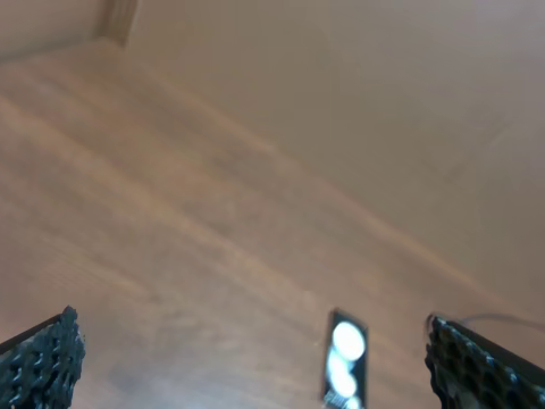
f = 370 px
1. Compare the depth of point (257, 138) and point (363, 384). Which is farther? Tell me briefly.
Between point (257, 138) and point (363, 384), the greater distance from the camera belongs to point (257, 138).
2. Compare the depth of point (99, 223) and point (359, 74). Which is farther? Tell me briefly.
Between point (99, 223) and point (359, 74), the greater distance from the camera belongs to point (359, 74).
3. Compare the depth of point (239, 48) and point (85, 291). Which is farther? Tell me briefly.
Between point (239, 48) and point (85, 291), the greater distance from the camera belongs to point (239, 48).
4. Work out how far point (47, 77) is from the camera's viewpoint. Use cm. Tell me briefly.
Point (47, 77) appears at a camera distance of 66.1 cm.
